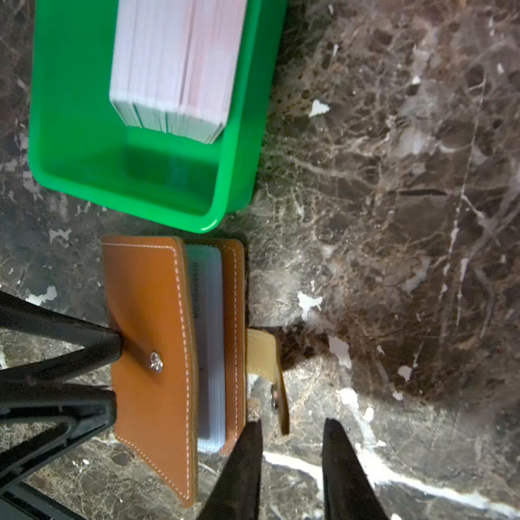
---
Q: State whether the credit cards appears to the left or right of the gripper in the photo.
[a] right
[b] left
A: [b] left
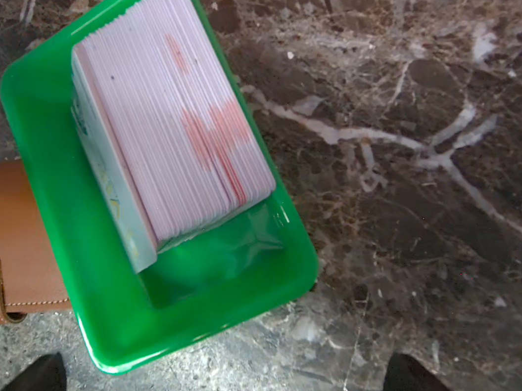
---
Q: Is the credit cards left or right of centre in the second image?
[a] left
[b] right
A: [a] left
